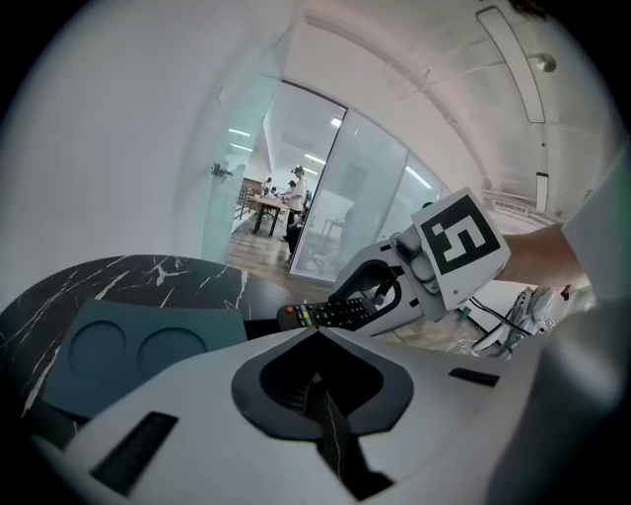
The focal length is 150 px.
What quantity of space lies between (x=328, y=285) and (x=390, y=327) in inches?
89.63

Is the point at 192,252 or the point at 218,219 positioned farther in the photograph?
the point at 218,219

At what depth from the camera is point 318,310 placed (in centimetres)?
17.0

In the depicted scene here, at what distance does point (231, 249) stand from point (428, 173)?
138.99 inches

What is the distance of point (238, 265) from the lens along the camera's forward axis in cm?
186.4

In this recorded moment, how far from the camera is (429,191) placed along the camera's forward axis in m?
2.106

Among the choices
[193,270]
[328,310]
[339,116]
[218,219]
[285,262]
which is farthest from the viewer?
[285,262]

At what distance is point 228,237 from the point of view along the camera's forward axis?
63.85 inches

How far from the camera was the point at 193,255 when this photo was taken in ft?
2.874

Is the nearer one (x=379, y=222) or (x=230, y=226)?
(x=230, y=226)

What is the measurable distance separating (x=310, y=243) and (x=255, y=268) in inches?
33.30

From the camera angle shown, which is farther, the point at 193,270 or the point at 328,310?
the point at 193,270

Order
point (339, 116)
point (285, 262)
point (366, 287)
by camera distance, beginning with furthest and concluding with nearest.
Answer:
point (285, 262)
point (339, 116)
point (366, 287)

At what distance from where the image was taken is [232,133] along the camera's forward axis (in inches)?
34.18

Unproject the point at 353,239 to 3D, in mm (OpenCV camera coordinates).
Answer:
(577, -212, 2177)

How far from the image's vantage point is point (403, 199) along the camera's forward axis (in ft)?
6.787

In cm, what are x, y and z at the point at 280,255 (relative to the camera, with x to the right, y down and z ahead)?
(-64.3, 5.0, 271.3)

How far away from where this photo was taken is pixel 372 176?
6.048 ft

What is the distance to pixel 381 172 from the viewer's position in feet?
6.041

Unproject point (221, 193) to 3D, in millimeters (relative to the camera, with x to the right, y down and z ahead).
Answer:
(-763, -486, 1044)

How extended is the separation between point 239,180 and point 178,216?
3.067ft

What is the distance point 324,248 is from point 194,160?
1800 mm

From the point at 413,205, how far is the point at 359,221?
1.053 m
